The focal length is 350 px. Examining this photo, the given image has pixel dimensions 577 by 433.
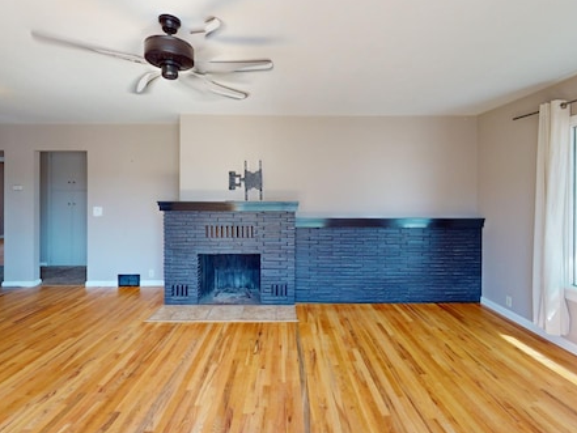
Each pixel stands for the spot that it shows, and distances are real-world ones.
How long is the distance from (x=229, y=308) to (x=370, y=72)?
120 inches

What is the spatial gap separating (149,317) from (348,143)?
10.9 feet

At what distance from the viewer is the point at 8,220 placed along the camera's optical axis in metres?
5.29

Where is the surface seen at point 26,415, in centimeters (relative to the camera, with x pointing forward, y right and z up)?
(213, -161, -123)

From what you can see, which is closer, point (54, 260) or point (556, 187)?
point (556, 187)

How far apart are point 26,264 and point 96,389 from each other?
12.8ft

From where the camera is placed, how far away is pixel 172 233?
444cm

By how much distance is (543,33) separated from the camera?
95.1 inches

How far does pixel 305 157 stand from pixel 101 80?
8.32ft

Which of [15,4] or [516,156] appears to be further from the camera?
[516,156]

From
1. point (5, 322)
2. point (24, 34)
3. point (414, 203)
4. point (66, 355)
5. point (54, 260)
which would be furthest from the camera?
point (54, 260)

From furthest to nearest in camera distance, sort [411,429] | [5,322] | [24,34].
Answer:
[5,322]
[24,34]
[411,429]

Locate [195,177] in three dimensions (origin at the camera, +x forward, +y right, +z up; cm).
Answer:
(476, -127, 53)

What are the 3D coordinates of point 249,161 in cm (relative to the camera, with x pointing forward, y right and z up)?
(476, -53, 75)

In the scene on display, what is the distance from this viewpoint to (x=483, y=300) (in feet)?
14.9

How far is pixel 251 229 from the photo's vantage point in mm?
4469

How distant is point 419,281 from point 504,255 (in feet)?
3.40

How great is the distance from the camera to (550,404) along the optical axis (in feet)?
7.54

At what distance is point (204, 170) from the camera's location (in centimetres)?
476

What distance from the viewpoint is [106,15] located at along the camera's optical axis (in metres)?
2.19

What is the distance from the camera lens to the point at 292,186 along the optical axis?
189 inches

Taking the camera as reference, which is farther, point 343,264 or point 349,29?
point 343,264

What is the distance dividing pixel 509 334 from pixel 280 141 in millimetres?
3447
